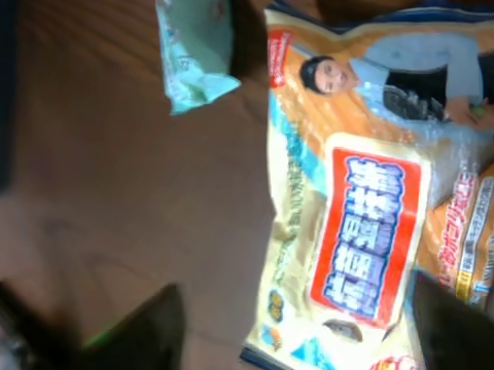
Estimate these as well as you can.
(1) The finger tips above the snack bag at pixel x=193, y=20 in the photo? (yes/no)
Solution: no
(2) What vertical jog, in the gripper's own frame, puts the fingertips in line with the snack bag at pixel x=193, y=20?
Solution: 7.8 centimeters up
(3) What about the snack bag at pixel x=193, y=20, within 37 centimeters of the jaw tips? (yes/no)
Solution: yes
